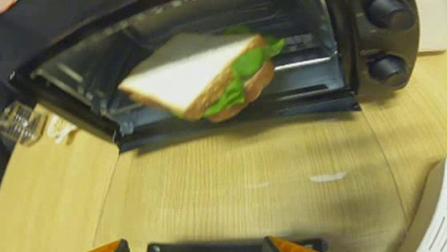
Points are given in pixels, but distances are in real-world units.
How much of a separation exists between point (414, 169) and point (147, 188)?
0.300 m

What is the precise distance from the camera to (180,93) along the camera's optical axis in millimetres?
237

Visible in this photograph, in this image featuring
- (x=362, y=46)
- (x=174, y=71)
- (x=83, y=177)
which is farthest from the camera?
(x=83, y=177)

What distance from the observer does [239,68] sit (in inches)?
9.42

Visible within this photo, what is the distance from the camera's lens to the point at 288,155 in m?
0.261

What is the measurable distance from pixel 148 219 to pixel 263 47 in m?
0.248

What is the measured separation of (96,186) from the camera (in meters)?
0.354

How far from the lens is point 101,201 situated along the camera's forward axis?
33.0 centimetres

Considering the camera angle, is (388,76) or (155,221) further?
(155,221)

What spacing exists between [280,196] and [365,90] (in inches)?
5.77

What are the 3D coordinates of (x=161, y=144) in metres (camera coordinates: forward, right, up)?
(0.346, -0.083, -0.028)

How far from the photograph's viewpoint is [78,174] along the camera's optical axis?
398mm

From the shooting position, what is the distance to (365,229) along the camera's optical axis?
0.608 ft

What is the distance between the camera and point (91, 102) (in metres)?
0.289

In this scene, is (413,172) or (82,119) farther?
(82,119)

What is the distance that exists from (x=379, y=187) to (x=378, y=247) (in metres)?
0.062

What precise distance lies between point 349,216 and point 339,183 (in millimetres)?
36

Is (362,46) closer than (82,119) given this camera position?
Yes

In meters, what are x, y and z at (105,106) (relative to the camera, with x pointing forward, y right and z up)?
(0.309, -0.148, 0.032)

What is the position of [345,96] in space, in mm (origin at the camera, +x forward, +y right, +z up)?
(246, 124, 38)

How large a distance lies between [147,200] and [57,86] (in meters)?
0.188

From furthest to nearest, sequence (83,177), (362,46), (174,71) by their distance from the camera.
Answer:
1. (83,177)
2. (174,71)
3. (362,46)

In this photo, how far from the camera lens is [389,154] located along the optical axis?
0.711ft
